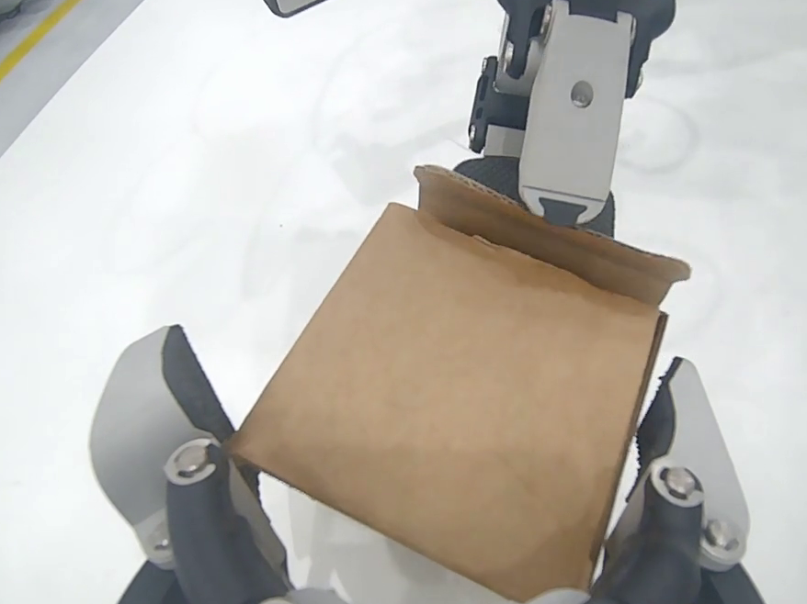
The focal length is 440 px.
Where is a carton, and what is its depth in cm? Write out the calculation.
Location: (452, 398)
Opposite edges: (310, 319), (631, 444)
Size in pixels = √((631 − 310)² + (444 − 319)²) = 344 px
Physical size ≈ 8.2 cm
Distance from the camera = focal length × physical size ÷ size in pixels = 440 × 8.2 ÷ 344 = 10.5 cm
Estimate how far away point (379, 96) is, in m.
0.280
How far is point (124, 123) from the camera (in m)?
0.272
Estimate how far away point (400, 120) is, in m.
0.269
